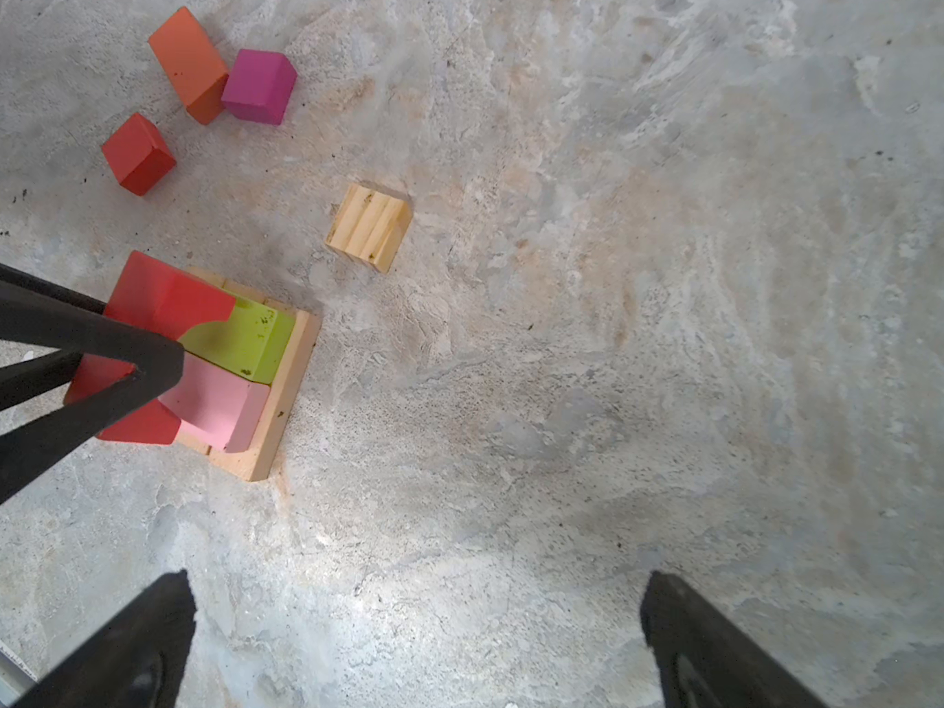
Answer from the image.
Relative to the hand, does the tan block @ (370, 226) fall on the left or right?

left

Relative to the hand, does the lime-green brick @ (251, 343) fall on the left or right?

left

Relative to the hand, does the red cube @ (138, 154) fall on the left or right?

left

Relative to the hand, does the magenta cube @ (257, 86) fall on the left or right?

left

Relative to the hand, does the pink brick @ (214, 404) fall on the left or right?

left

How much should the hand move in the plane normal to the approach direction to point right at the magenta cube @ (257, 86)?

7.9 cm left, 8.9 cm up

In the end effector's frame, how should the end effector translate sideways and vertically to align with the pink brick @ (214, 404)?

8.3 cm left, 2.5 cm down

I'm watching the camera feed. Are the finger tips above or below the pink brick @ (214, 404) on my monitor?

below

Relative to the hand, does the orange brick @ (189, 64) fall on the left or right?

left

